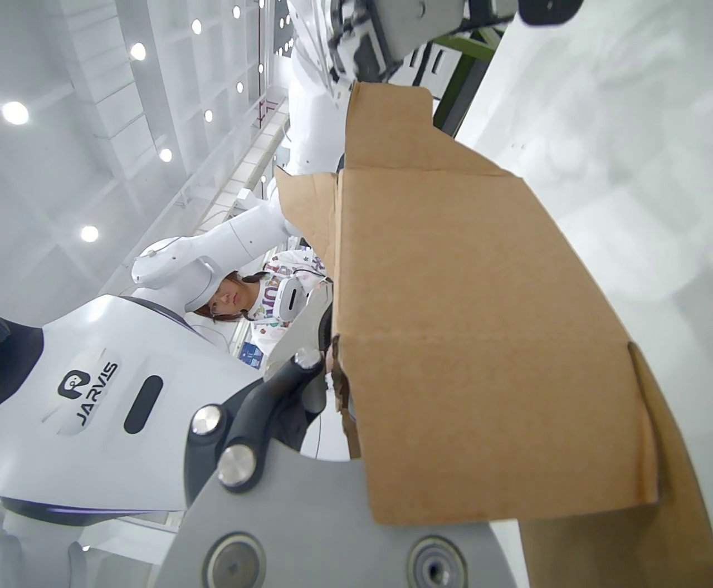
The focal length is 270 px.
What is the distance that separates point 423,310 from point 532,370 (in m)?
0.028

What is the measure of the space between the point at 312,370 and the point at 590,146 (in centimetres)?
28.9

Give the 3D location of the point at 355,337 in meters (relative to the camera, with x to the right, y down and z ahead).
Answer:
(0.001, 0.013, 0.060)

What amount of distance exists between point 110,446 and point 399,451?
39.8 centimetres

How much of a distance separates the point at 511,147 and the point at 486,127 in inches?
3.58

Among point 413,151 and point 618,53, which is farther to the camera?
point 618,53

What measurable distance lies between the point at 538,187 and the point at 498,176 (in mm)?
218

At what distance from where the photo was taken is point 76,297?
3.578 metres

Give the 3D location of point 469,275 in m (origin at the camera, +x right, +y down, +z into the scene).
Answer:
(0.033, -0.001, 0.072)

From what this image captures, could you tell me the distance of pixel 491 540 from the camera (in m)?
0.046

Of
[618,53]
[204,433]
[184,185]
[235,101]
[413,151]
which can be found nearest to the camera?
[204,433]

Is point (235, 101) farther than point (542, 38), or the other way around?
point (235, 101)

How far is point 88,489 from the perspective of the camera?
0.264 m

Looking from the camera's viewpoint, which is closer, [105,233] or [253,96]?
[105,233]

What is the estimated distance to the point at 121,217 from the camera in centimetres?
406.8

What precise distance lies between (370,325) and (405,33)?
0.192 metres

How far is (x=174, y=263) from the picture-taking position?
46.9cm

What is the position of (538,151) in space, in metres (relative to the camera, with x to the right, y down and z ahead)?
(0.203, -0.136, 0.272)

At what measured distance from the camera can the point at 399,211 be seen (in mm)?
90

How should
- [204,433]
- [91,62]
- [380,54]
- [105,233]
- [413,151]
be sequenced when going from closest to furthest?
[204,433]
[413,151]
[380,54]
[91,62]
[105,233]

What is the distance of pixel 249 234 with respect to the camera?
0.498 metres

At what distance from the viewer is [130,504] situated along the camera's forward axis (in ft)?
0.954

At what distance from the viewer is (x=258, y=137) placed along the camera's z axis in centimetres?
625.3
